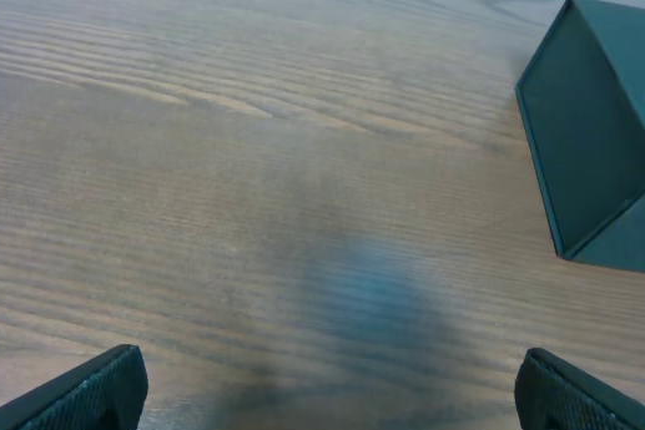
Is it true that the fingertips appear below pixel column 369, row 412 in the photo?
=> No.
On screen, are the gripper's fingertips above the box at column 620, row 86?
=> No.
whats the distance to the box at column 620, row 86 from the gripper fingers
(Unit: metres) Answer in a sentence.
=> The Euclidean distance from the gripper fingertips to the box at column 620, row 86 is 0.237 meters.
